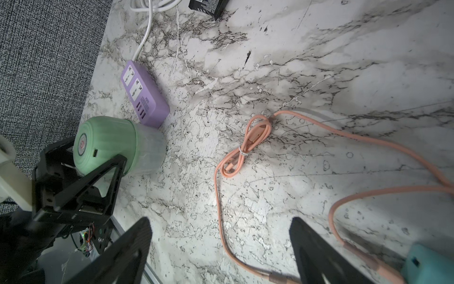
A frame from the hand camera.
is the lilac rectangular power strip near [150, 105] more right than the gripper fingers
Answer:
Nope.
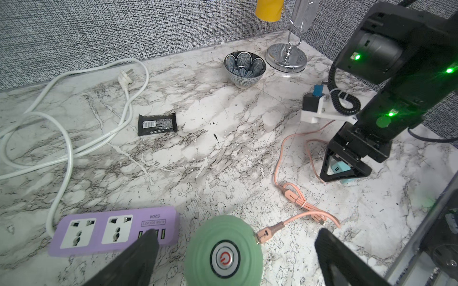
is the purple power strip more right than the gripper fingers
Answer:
Nope.
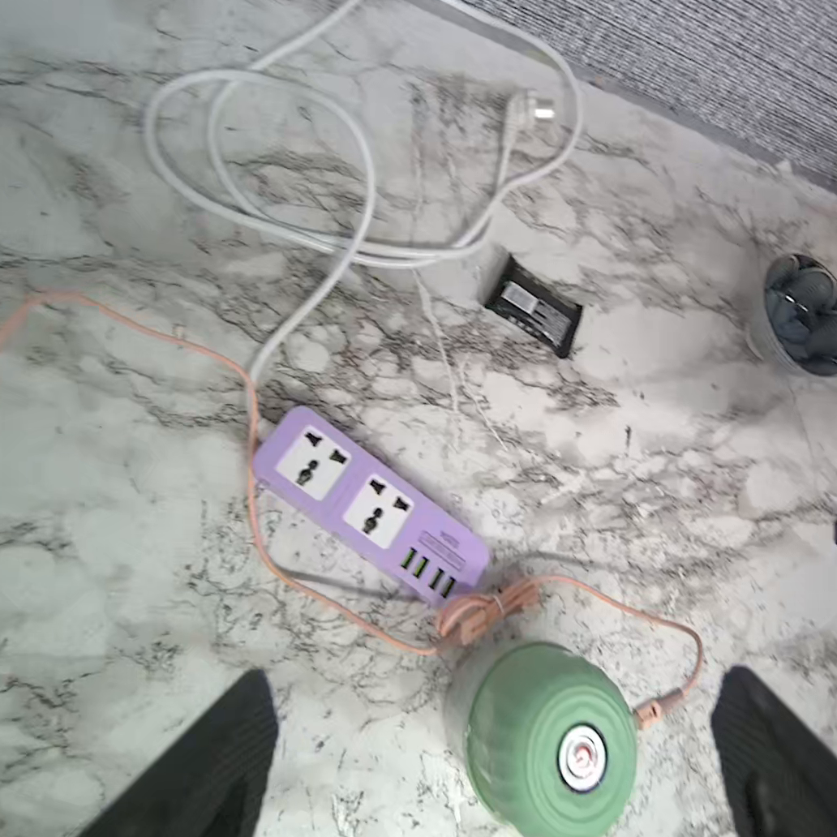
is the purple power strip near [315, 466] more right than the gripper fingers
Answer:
Nope.
